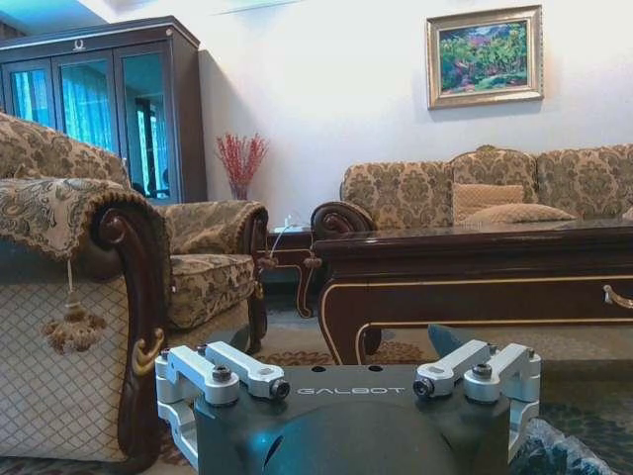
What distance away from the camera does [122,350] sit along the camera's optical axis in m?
0.88

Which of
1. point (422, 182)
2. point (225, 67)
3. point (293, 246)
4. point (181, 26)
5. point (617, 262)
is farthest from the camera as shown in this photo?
point (225, 67)

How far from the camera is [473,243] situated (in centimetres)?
83.8

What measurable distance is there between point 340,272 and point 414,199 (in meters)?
1.88

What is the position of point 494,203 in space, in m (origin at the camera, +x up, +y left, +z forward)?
(0.250, -1.116, 2.476)

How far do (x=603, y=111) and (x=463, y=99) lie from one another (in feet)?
3.15

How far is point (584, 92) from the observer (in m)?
2.75

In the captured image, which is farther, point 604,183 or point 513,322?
point 604,183

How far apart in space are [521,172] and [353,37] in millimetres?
1622

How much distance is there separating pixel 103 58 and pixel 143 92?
40.2cm

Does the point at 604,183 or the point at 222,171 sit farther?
the point at 222,171

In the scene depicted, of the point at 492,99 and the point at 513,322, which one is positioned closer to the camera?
the point at 513,322

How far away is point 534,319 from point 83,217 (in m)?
0.94

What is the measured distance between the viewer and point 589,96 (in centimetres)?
274.5

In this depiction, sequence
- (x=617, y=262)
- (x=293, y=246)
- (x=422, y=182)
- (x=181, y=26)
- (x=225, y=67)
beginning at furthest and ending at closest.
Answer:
1. (x=225, y=67)
2. (x=181, y=26)
3. (x=422, y=182)
4. (x=293, y=246)
5. (x=617, y=262)

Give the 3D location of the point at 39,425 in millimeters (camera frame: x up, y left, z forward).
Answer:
(-408, 625, 863)

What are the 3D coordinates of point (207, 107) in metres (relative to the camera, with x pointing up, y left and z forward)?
(1.130, 0.932, 3.246)

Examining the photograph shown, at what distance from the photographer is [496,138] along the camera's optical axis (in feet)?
9.41

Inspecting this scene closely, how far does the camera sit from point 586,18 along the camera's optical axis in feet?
8.95

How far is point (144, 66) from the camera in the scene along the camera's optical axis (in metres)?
2.90

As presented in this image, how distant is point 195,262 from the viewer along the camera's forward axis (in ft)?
3.95

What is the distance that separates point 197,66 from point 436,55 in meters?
1.90

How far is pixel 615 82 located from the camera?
2.71 m
